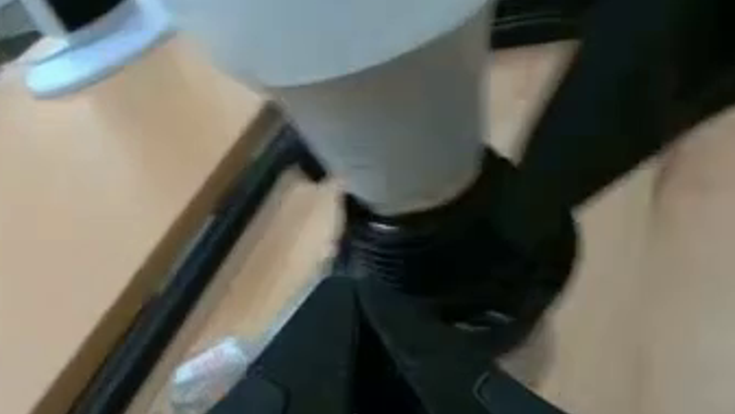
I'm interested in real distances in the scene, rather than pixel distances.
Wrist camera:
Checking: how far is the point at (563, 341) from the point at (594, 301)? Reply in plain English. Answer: Straight-line distance, the point at (563, 341) to the point at (594, 301): 0.029 metres.
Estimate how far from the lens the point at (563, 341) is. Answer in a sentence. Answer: Looking through the camera, the point at (563, 341) is about 0.373 metres away.
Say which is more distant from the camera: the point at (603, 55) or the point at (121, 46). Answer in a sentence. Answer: Checking the point at (603, 55) against the point at (121, 46), the farther from the camera turns out to be the point at (121, 46).
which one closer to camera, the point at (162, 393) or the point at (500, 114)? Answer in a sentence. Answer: Of the two, the point at (162, 393) and the point at (500, 114), the one nearest the camera is the point at (162, 393).
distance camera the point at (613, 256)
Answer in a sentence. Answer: Looking through the camera, the point at (613, 256) is about 0.402 metres away.
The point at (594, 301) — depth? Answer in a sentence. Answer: The point at (594, 301) is at a depth of 0.384 metres.
